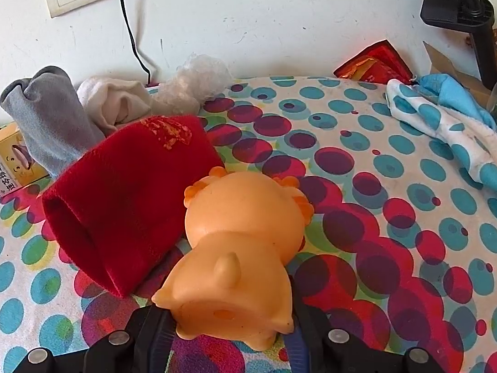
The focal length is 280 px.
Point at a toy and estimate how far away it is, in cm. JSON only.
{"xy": [229, 288], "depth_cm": 7.9}
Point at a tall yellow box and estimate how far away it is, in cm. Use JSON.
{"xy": [4, 158], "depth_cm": 17.5}
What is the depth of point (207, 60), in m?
0.208
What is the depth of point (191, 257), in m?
0.092
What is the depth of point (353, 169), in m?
0.173
